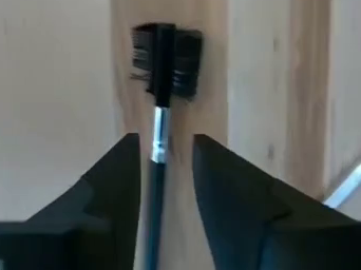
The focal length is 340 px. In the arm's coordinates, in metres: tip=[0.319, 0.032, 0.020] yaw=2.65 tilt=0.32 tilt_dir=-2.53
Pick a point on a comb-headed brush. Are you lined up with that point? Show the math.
Comb-headed brush: pixel (160, 100)
Where the gripper would land: (161, 142)
Error right in the image ≈ -0.001 m
Error up in the image ≈ 0.015 m
Image right, in the arm's axes = (cos(yaw), sin(yaw)) = (cos(2.65), sin(2.65)) = (-0.882, 0.472)
Image up, in the arm's axes = (-sin(yaw), cos(yaw)) = (-0.472, -0.882)
Move = error right × image right + error up × image up = -0.001 × (-0.882, 0.472) + 0.015 × (-0.472, -0.882) = (-0.006, -0.014) m
Goal = tip + move = (0.319, 0.032) + (-0.006, -0.014) = (0.313, 0.018) m
Length of the move = √((-0.006)² + (-0.014)²) = 0.015 m
Lined up (within 0.02 m)? 0.015 < 0.02, so yes
